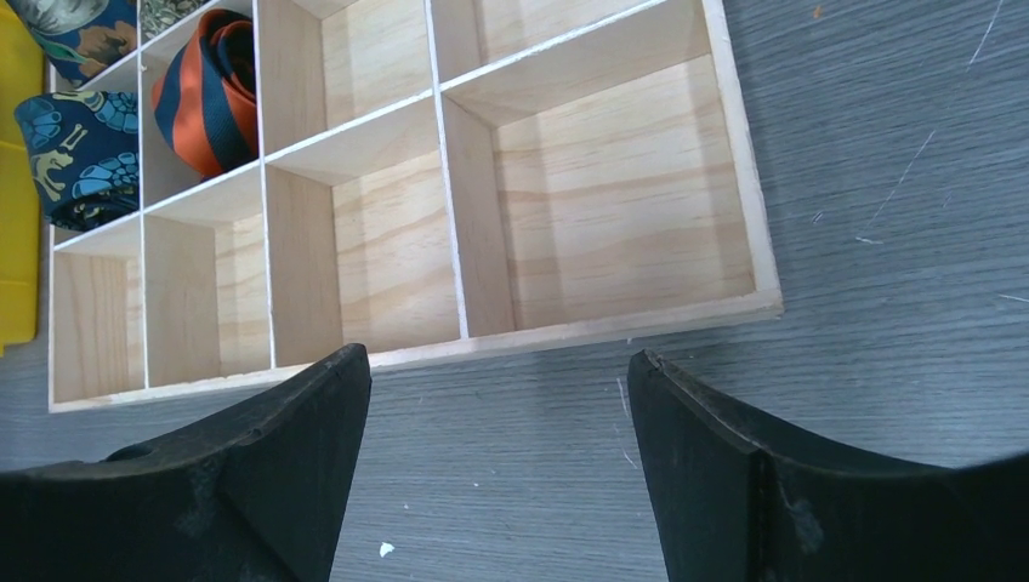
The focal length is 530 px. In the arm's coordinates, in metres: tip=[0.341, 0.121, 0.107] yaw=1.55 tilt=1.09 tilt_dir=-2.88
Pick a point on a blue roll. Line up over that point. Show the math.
Blue roll: at (74, 158)
Going straight down, the gripper lands at: (598, 365)
Offset right in the picture: about -0.301 m
Offset up in the picture: about 0.126 m
Picture right, in the arm's axes = (cos(yaw), sin(yaw)) = (cos(1.55), sin(1.55)) = (0.021, 1.000)
Picture up, in the arm's axes = (-sin(yaw), cos(yaw)) = (-1.000, 0.021)
Move = offset right * picture right + offset up * picture up = -0.301 * (0.021, 1.000) + 0.126 * (-1.000, 0.021) = (-0.132, -0.298) m
Goal = tip + move = (0.341, 0.121) + (-0.132, -0.298) = (0.209, -0.177) m
Distance to move = sqrt((-0.132)^2 + (-0.298)^2) = 0.326 m
Lined up before the move (within 0.02 m)? 0.326 >= 0.02, so no
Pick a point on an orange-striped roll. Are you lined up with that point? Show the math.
Orange-striped roll: at (205, 104)
Going straight down, the gripper lands at: (598, 365)
Offset right in the picture: about -0.190 m
Offset up in the picture: about 0.138 m
Picture right, in the arm's axes = (cos(yaw), sin(yaw)) = (cos(1.55), sin(1.55)) = (0.021, 1.000)
Picture up, in the arm's axes = (-sin(yaw), cos(yaw)) = (-1.000, 0.021)
Move = offset right * picture right + offset up * picture up = -0.190 * (0.021, 1.000) + 0.138 * (-1.000, 0.021) = (-0.142, -0.187) m
Goal = tip + move = (0.341, 0.121) + (-0.142, -0.187) = (0.199, -0.066) m
Distance to move = sqrt((-0.142)^2 + (-0.187)^2) = 0.235 m
Lined up (within 0.02 m)? 0.235 >= 0.02, so no
